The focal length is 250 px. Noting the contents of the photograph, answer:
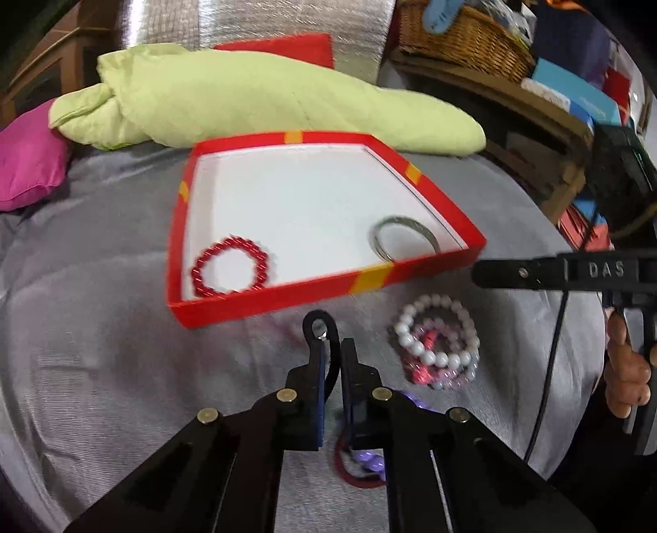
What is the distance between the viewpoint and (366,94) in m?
0.331

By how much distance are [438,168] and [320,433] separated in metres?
0.454

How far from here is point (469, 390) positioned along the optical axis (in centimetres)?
14.6

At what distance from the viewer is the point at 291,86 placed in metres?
0.286

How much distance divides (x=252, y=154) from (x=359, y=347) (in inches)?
11.38

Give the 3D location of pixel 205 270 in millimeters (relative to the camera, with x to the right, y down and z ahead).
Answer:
(-95, -9, 179)

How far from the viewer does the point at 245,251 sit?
0.194 metres

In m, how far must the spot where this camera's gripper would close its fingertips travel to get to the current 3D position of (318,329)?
0.019

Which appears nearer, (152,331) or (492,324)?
(152,331)

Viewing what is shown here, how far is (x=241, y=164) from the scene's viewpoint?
286 mm

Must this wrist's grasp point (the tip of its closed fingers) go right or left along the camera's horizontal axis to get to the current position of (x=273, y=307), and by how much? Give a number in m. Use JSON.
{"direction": "left", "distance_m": 0.036}

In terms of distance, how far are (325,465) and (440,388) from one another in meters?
0.088

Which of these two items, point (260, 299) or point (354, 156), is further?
point (354, 156)

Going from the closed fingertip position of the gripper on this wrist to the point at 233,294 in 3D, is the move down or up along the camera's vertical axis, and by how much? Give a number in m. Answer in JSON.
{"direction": "up", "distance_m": 0.027}

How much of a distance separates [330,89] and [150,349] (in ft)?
1.323

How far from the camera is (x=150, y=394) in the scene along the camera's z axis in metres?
0.116

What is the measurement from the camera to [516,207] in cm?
36.3

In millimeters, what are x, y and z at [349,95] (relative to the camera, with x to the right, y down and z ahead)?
(35, -297, 321)

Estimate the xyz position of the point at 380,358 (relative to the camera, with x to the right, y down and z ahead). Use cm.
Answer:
(3.4, 5.0, 15.5)

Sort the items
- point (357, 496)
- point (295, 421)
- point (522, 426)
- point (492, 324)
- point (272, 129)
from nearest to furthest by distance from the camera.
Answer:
1. point (295, 421)
2. point (357, 496)
3. point (522, 426)
4. point (492, 324)
5. point (272, 129)

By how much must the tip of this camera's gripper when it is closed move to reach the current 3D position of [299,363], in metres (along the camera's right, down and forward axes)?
(-0.017, 0.015, 0.017)

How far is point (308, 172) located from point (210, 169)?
12.8cm

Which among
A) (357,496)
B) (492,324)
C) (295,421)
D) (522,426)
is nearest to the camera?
(295,421)

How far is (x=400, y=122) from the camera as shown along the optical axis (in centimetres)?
35.7

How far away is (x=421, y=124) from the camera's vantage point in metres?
0.368

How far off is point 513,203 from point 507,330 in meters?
0.335

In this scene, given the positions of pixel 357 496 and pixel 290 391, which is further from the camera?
pixel 357 496
